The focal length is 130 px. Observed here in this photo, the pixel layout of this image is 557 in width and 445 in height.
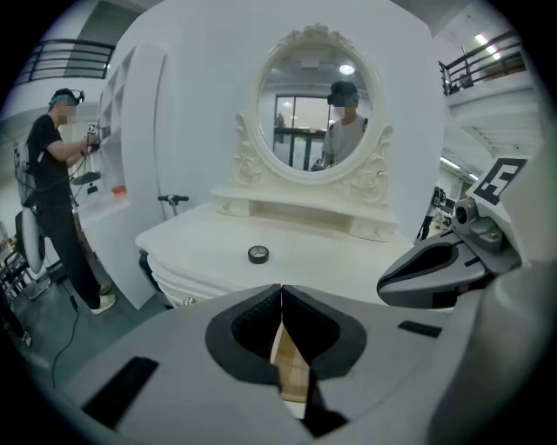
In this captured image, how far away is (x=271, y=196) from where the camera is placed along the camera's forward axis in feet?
1.57

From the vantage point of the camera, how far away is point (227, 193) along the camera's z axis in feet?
1.61

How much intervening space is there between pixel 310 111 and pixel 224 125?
396mm

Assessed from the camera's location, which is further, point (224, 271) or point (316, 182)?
point (316, 182)

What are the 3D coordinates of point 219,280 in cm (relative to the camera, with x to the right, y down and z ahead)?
(-12.4, 12.4, 24.1)

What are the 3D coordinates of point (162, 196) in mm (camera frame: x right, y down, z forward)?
(-755, -149, 669)

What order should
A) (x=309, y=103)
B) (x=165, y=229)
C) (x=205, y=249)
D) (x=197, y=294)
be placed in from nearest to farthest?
1. (x=197, y=294)
2. (x=205, y=249)
3. (x=165, y=229)
4. (x=309, y=103)

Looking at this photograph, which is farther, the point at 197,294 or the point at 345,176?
the point at 345,176

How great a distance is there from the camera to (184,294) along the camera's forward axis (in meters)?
0.26

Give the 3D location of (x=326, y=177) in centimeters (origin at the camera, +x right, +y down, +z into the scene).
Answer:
(17.8, -16.2, 47.3)

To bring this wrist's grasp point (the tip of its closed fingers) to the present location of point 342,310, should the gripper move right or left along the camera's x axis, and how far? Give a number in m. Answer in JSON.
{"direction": "right", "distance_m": 0.025}

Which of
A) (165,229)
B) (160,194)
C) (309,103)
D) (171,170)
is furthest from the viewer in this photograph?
(160,194)

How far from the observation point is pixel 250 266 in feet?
0.93

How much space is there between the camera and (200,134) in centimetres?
56.2

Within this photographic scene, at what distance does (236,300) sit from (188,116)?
0.93 m

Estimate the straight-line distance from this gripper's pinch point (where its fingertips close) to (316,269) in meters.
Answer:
0.20

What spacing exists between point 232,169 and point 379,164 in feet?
2.00

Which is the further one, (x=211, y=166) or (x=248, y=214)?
(x=211, y=166)

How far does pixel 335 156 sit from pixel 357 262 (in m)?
0.40

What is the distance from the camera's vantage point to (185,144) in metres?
0.61

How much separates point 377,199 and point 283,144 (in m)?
0.45

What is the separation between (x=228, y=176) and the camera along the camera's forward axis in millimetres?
581

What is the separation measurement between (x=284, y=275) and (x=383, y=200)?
49.0 centimetres

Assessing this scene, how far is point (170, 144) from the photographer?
25.03 inches

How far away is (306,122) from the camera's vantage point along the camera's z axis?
1.520 feet

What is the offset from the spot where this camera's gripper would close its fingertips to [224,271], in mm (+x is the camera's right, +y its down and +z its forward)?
(-128, 59, 152)

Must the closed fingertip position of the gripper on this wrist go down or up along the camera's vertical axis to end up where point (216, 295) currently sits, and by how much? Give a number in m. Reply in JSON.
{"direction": "down", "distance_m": 0.109}
